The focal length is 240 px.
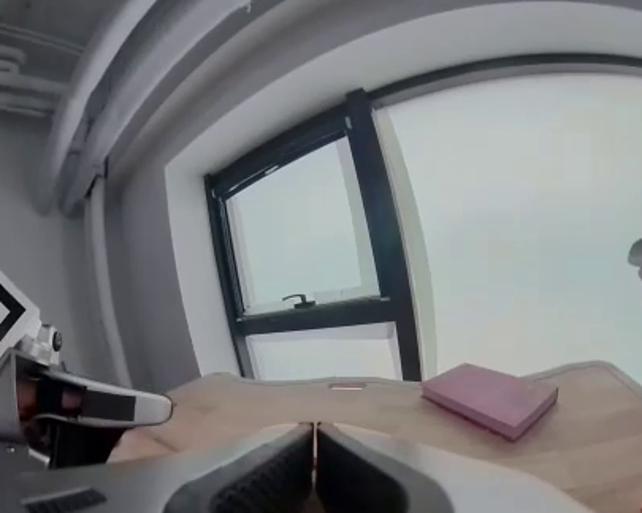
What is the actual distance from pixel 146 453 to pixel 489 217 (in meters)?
1.259

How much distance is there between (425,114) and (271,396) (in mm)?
1186

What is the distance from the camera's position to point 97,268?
3.792 feet

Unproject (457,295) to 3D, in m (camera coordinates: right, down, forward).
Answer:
(0.525, 0.133, 0.844)

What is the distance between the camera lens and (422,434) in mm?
326

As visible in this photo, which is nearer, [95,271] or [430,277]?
[430,277]

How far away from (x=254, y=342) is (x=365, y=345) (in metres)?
0.653

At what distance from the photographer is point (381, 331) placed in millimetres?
946

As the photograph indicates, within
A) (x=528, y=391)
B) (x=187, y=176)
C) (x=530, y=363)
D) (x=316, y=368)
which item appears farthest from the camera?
(x=187, y=176)

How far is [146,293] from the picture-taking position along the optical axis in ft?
3.978

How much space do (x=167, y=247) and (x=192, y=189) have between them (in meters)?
0.372

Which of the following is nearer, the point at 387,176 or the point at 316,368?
the point at 387,176

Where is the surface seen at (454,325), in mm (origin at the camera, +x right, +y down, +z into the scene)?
(525, 253, 843)

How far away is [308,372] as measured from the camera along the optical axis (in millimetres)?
1105

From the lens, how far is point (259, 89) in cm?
83.4

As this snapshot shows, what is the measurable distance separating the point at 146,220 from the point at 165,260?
0.322 metres

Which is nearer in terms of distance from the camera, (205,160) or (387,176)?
(387,176)

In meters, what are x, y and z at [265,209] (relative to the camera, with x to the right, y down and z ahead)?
(-0.284, -0.247, 1.239)

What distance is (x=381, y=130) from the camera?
0.956m

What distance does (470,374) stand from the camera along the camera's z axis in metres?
0.449

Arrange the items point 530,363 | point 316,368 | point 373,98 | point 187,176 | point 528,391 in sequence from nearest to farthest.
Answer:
point 528,391, point 530,363, point 373,98, point 316,368, point 187,176

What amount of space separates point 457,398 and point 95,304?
1873 millimetres

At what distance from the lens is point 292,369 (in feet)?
3.770
